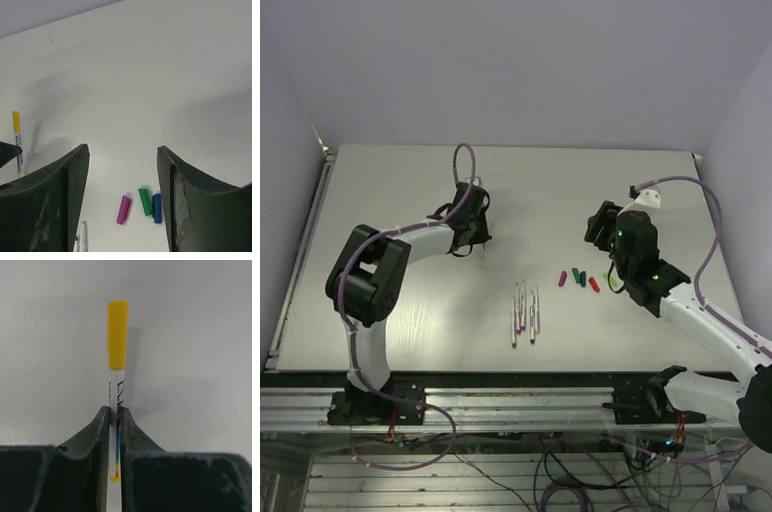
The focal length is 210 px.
Depth comparison between the caps near x=145, y=203 and the spot at pixel x=15, y=51: which is farther?
The spot at pixel x=15, y=51.
Tell me how far into the scene the spot at pixel x=225, y=21 sits, measured from the camera.
38.7 centimeters.
What's the length of the vector from the spot at pixel x=15, y=51 to the spot at pixel x=6, y=91?
12.2 centimeters.
Taking 20 centimeters as the threshold, is the spot at pixel x=155, y=37 beyond it from the camera? (yes/no)
Yes.
Report the depth value at the spot at pixel x=30, y=48.
53.0 centimeters.
What is the depth value of the spot at pixel x=6, y=91?
50.1 centimeters.
distance from camera to the spot at pixel x=196, y=105?
34.6 centimeters.
